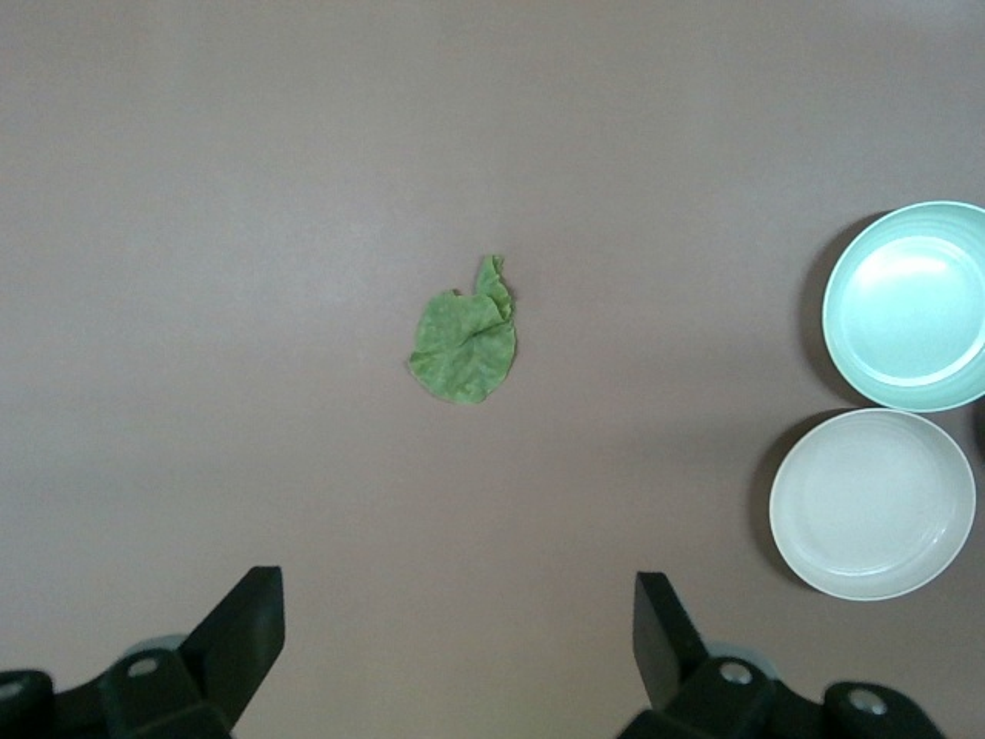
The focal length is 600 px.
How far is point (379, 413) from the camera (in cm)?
62.2
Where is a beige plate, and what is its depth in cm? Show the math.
Pixel: (874, 504)
Opposite edges: (872, 410), (872, 601)
Size in the image = 601 − 410 = 191 px
True size ≈ 19.7 cm
Distance = focal length × true size / size in the image = 600 × 19.7 / 191 = 61.9 cm
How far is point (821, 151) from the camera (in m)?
0.569
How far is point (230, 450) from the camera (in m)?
0.635
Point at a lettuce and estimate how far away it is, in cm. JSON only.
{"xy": [465, 345], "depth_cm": 60.5}
